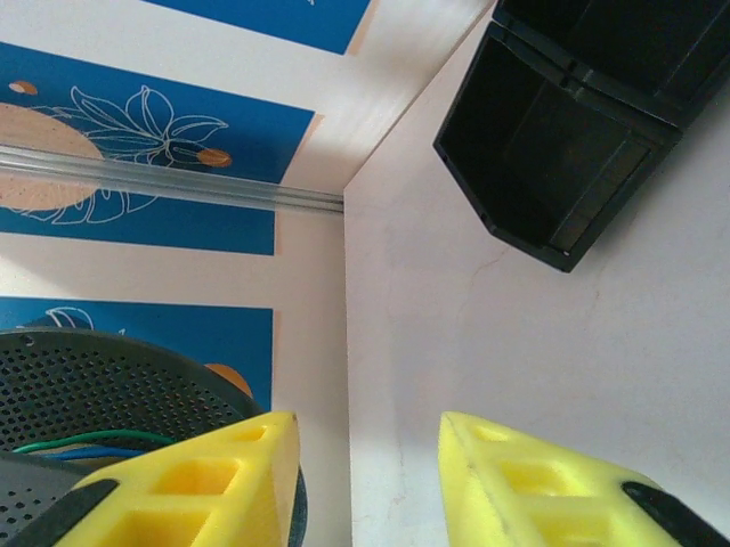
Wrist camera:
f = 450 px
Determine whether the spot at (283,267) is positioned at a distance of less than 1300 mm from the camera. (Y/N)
Y
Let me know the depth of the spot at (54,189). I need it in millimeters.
783
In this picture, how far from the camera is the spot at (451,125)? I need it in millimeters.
425
